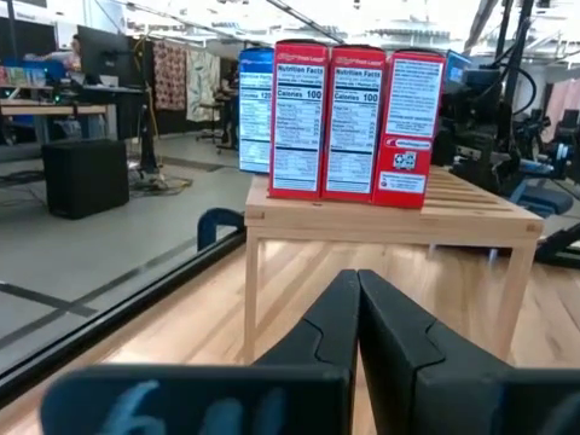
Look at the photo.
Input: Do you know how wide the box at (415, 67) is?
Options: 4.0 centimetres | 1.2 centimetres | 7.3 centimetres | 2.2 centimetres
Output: 4.0 centimetres
